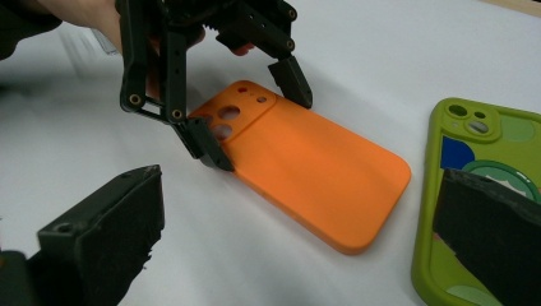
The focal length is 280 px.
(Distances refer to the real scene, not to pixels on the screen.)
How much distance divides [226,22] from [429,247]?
6.89 inches

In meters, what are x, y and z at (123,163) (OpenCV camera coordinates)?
(-0.112, 0.008, 0.210)

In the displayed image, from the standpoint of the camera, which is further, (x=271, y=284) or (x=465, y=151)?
(x=465, y=151)

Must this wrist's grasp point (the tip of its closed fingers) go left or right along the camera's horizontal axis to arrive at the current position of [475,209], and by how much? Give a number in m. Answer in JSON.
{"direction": "right", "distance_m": 0.047}

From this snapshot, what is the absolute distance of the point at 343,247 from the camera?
0.147 m

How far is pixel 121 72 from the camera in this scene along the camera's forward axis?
0.290m

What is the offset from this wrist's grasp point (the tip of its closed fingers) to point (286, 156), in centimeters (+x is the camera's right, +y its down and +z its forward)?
(0.1, -0.7, 6.5)

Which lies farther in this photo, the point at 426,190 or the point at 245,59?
the point at 245,59

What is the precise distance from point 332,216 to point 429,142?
94 mm

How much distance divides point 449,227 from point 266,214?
107 millimetres

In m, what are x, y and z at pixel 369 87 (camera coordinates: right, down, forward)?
(0.085, -0.057, 0.237)

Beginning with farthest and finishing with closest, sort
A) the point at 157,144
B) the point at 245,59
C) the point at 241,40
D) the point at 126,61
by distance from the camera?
the point at 245,59, the point at 157,144, the point at 241,40, the point at 126,61

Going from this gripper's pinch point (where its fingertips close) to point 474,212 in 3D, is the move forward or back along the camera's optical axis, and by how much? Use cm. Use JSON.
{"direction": "back", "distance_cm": 3.7}

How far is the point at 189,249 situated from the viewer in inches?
6.45

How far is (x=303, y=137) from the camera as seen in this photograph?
18.7 centimetres

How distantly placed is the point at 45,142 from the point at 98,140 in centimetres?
5.0

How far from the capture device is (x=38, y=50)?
1.112 ft

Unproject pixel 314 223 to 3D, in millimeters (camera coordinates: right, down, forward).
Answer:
(24, 38, 151)

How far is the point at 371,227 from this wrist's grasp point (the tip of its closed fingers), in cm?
6.6

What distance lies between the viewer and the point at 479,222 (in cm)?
7.4

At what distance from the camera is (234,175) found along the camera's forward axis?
7.61 inches

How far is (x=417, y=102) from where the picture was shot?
0.220 m

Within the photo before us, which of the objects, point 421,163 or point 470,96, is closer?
point 421,163

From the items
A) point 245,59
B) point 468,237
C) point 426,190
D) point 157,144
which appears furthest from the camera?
point 245,59

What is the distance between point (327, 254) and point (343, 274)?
0.013m

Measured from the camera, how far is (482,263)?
7.4 cm

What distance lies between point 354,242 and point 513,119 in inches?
5.93
